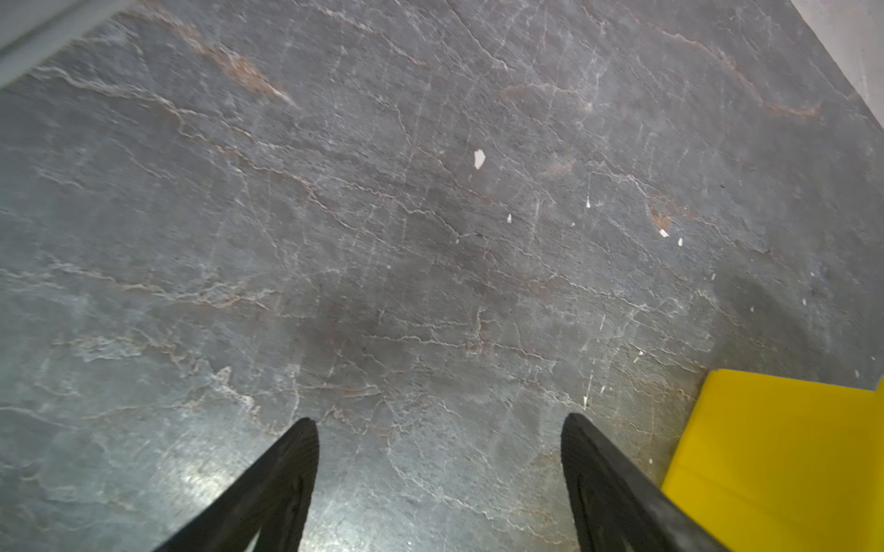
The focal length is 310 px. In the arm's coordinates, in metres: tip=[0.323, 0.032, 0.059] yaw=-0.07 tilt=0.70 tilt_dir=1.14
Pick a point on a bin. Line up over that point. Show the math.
Bin: pixel (788, 454)
Spot straight below the gripper: (407, 406)
Offset right in the picture ~ 0.159 m
Offset up in the picture ~ -0.019 m
Picture right, in the arm's axes = (cos(yaw), sin(yaw)) = (cos(-0.07), sin(-0.07)) = (0.998, -0.070)
Picture up, in the arm's axes = (-sin(yaw), cos(yaw)) = (0.070, 0.998)
Move = offset right * picture right + offset up * picture up = 0.159 * (0.998, -0.070) + (-0.019) * (0.070, 0.998) = (0.157, -0.030) m
Target = tip + move = (0.323, 0.032) + (0.157, -0.030) = (0.480, 0.002) m
Length of the move = sqrt(0.157**2 + (-0.030)**2) = 0.160 m
Lined up already (within 0.02 m)? 0.160 >= 0.02, so no
